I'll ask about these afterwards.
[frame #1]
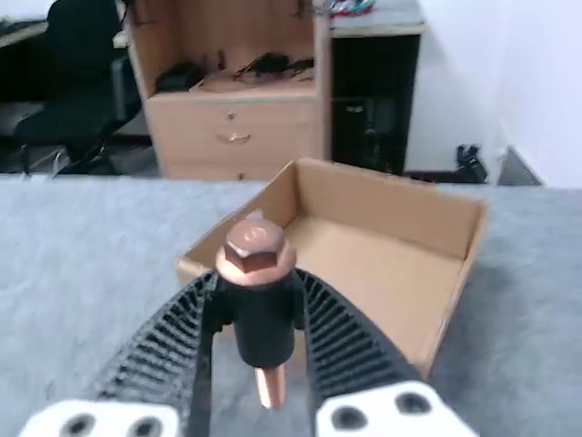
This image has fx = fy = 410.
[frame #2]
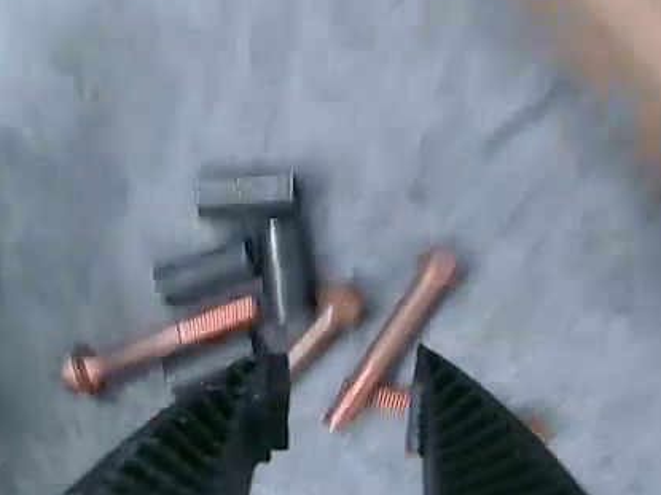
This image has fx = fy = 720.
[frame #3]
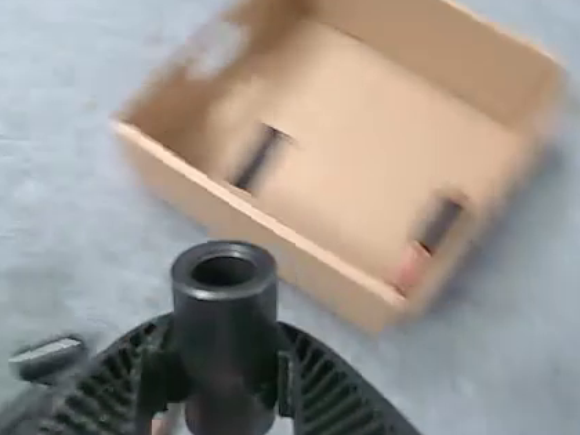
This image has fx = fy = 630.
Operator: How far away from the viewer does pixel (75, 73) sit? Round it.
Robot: 43 centimetres.
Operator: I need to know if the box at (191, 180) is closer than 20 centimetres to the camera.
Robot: No.
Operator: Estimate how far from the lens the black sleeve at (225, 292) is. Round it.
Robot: That's 11 centimetres.
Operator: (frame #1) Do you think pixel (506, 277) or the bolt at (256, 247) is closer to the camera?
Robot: The bolt at (256, 247) is in front.
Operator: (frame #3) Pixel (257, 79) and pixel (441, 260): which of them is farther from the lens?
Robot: Pixel (257, 79) sits farther back.
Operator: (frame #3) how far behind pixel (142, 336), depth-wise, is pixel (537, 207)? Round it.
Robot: Estimated 27 centimetres.
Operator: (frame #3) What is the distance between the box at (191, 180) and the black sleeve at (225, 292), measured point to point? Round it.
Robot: That's roughly 22 centimetres.
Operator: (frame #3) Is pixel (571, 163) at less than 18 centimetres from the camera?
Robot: No.
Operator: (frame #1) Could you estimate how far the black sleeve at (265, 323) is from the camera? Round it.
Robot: Roughly 12 centimetres from the viewpoint.
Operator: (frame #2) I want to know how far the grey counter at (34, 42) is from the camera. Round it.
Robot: That's 26 centimetres.
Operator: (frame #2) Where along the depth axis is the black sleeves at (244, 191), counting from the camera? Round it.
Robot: I'd estimate 25 centimetres.
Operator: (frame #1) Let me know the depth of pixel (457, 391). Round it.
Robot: I'd say 28 centimetres.
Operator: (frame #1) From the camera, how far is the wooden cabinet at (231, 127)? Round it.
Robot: About 123 centimetres.
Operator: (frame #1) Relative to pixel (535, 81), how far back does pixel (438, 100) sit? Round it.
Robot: About 40 centimetres.
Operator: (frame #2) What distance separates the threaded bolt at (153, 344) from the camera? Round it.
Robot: 26 centimetres from the camera.
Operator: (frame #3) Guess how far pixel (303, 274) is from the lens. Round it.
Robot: Roughly 34 centimetres.
